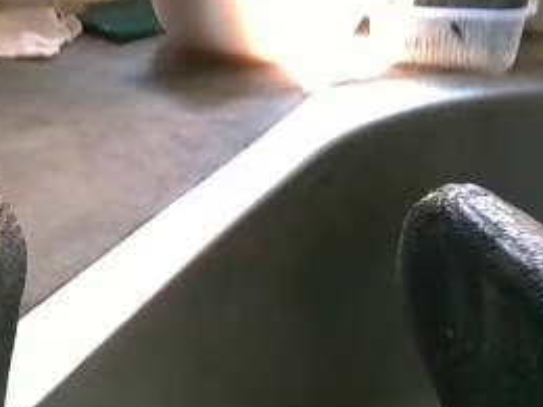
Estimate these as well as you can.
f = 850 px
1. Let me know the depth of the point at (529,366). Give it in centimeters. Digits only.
8
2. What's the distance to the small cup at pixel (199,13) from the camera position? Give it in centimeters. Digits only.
47
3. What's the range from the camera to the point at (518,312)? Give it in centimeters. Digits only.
8
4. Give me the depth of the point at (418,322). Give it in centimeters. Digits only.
10
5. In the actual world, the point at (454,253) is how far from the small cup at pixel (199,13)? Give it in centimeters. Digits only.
39
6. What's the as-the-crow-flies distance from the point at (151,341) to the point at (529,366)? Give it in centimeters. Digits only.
20
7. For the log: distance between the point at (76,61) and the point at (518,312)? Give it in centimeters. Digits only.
45
